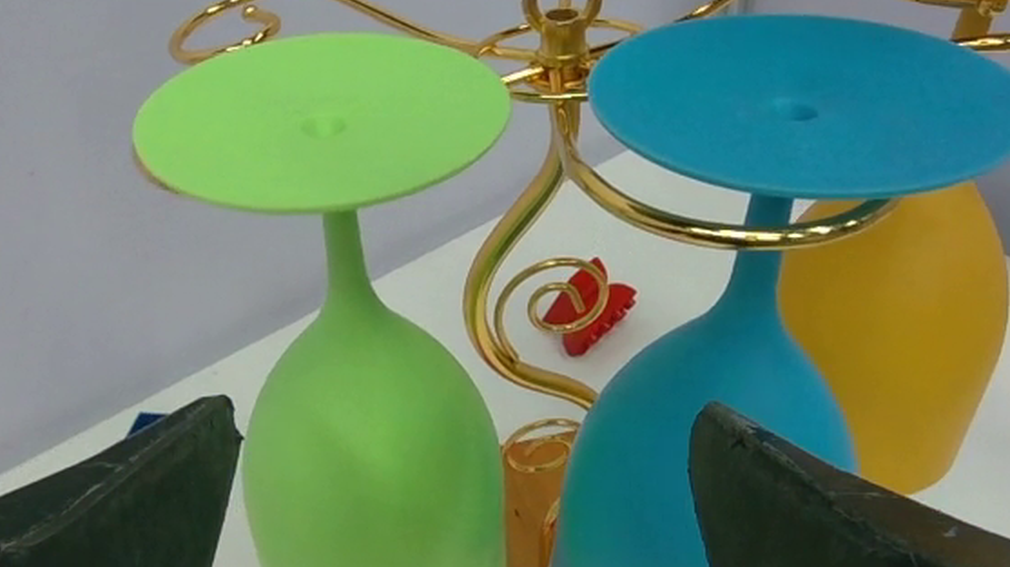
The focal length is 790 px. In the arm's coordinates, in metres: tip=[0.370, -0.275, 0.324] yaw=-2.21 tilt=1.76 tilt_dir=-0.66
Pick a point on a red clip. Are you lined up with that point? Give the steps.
Red clip: pixel (582, 339)
Spot straight below the gripper: below the picture
Error right in the picture ~ 0.069 m
Error up in the picture ~ 0.336 m
Picture right, in the arm's axes = (cos(yaw), sin(yaw)) = (cos(-2.21), sin(-2.21)) = (-0.597, -0.803)
Picture up, in the arm's axes = (-sin(yaw), cos(yaw)) = (0.803, -0.597)
Move = error right * picture right + error up * picture up = 0.069 * (-0.597, -0.803) + 0.336 * (0.803, -0.597) = (0.229, -0.256) m
Goal = tip + move = (0.370, -0.275) + (0.229, -0.256) = (0.599, -0.531) m
Length of the move = sqrt(0.229**2 + (-0.256)**2) = 0.343 m
Lined up (within 0.02 m)? 0.343 >= 0.02, so no
